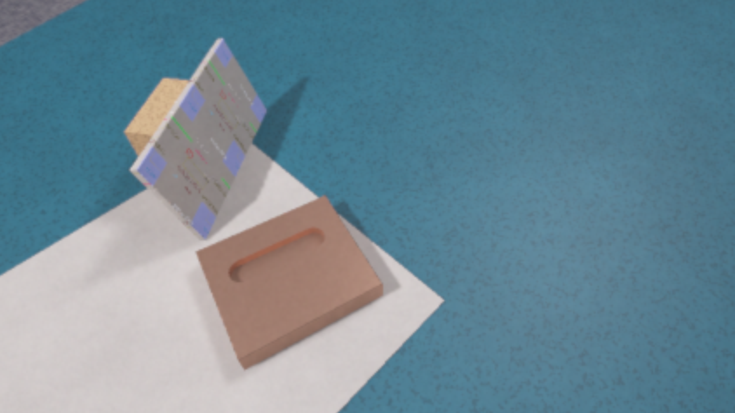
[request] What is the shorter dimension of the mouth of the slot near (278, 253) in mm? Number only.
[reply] 17
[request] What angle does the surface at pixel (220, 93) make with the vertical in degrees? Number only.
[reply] 16
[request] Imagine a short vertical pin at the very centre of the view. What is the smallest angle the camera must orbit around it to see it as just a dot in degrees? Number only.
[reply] 38
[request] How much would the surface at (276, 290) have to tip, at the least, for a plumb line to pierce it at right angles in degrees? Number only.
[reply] 0
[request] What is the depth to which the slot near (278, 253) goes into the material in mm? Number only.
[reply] 6
